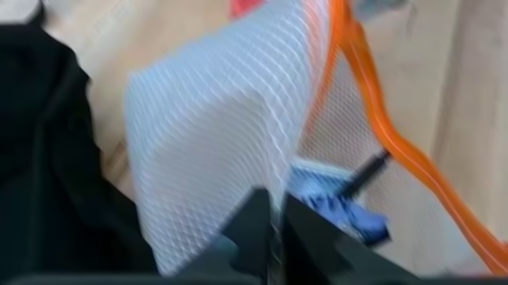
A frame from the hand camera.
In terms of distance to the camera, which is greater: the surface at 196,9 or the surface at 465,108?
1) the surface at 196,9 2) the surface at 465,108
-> 1)
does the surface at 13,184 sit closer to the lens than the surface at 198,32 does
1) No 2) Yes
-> 2)
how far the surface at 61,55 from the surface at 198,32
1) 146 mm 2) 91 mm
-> 1)
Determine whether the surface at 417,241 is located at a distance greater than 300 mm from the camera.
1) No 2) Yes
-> 1)
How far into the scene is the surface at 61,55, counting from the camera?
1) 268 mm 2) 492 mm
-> 1)
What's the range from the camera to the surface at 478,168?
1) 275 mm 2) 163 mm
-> 1)
